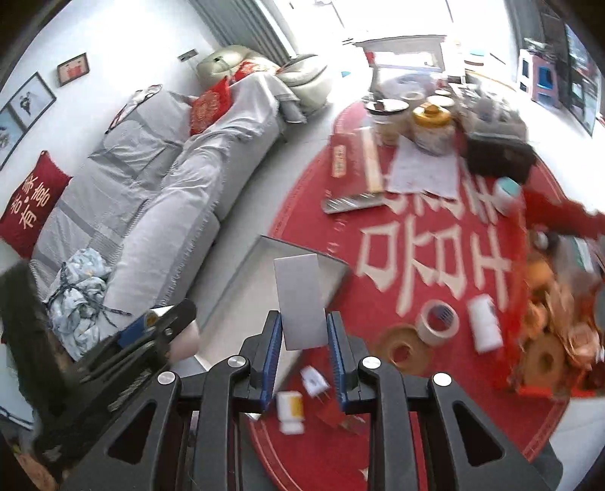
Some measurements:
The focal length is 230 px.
What is the depth value of pixel (181,243)? Roughly is fine.
Approximately 92 cm.
How far does pixel (425,374) sit from pixel (226,101)? Roughly is fine.
Approximately 164 cm.
From where the camera is, is pixel (165,336) the more distant one compared to pixel (425,374)?
No.
Of pixel (414,102) and pixel (226,101), is the latter farther from the camera?
Yes.
What's the range from the camera to pixel (478,188)? Roughly is fine.
Approximately 36 cm.
Straight-line distance, pixel (478,188) to pixel (181,243)? Roughly is fine.
Approximately 105 cm.
Estimate the real-world distance between pixel (414,102) and pixel (180,224). Roughly is fine.
Approximately 97 cm.
Need depth of pixel (180,224) from the camera. Roughly is fine.
Approximately 91 cm.
